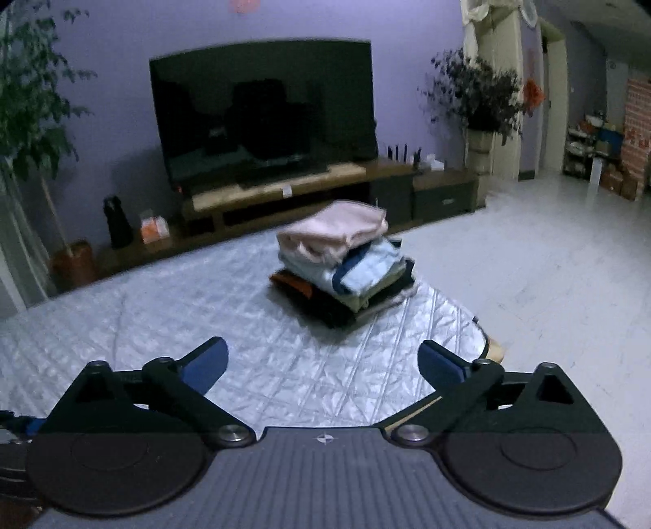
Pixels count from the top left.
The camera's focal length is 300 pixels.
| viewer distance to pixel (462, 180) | 172 centimeters |
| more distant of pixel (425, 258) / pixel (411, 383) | pixel (425, 258) |
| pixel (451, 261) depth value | 139 centimeters |
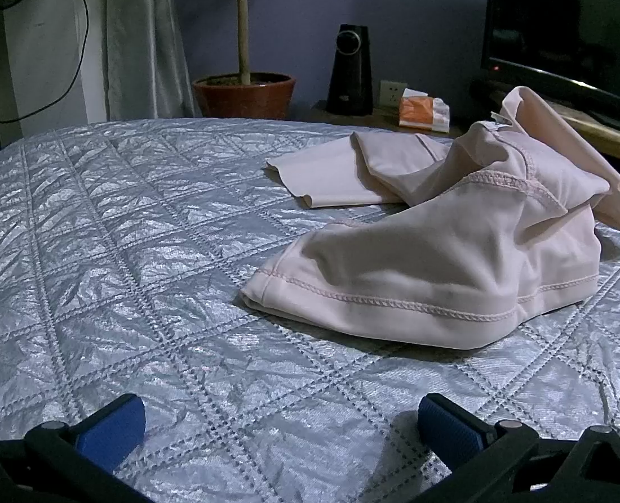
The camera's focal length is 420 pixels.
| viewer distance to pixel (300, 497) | 12 centimeters |
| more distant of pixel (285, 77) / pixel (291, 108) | pixel (291, 108) |
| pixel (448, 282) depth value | 17 centimeters |
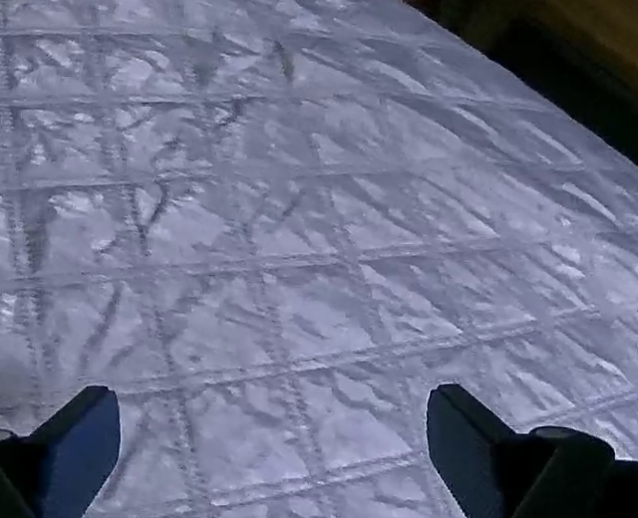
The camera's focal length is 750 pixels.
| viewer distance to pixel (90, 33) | 37 centimeters |
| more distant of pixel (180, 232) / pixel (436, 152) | pixel (436, 152) |
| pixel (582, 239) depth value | 42 centimeters |
